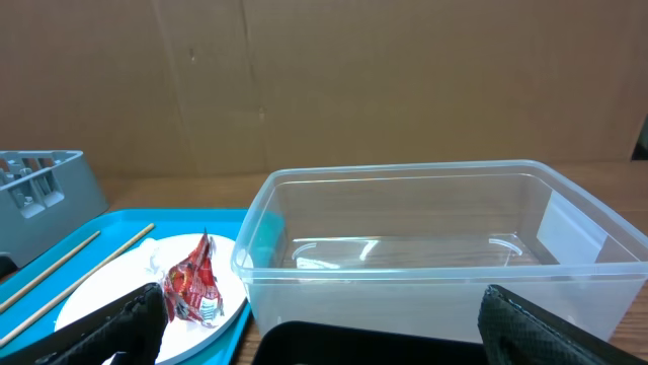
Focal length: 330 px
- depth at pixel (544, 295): 0.233 metres
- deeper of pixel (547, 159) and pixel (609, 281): pixel (547, 159)
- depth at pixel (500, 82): 0.537 metres
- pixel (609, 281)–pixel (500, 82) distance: 0.401 metres
